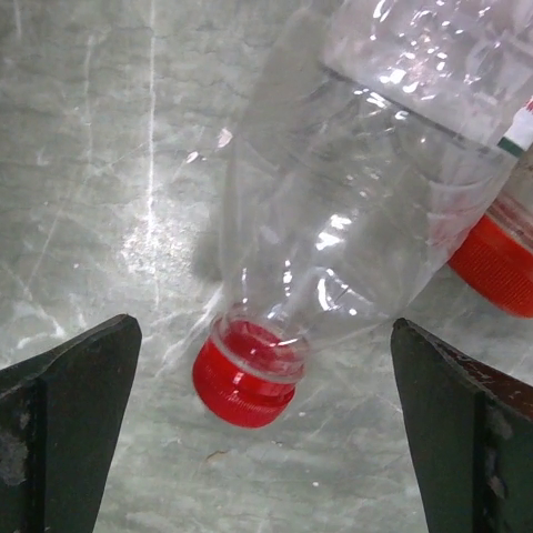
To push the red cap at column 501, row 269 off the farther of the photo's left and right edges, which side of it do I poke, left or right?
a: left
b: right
b
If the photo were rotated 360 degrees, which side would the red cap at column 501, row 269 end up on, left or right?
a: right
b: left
a
